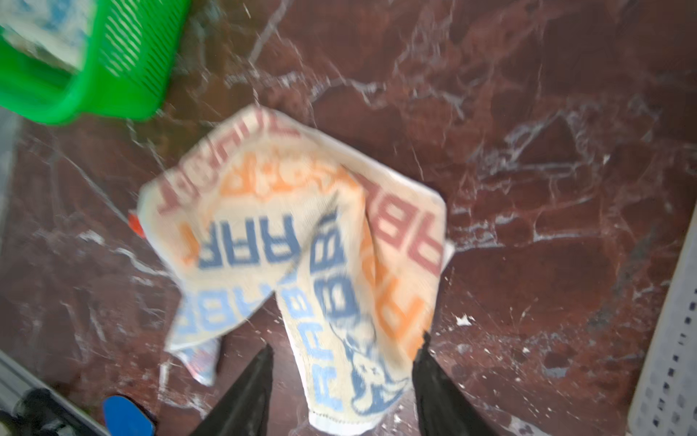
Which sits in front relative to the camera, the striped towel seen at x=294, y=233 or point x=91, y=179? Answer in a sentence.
In the comparison between the striped towel seen at x=294, y=233 and point x=91, y=179, the closer to the camera is the striped towel seen at x=294, y=233.
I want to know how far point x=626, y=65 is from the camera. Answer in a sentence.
Judging by eye, point x=626, y=65 is 19.1 centimeters from the camera.
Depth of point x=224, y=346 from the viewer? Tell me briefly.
Point x=224, y=346 has a depth from the camera of 29.3 centimeters.
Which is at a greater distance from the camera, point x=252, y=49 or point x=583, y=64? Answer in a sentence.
Of point x=252, y=49 and point x=583, y=64, the more remote from the camera is point x=252, y=49.
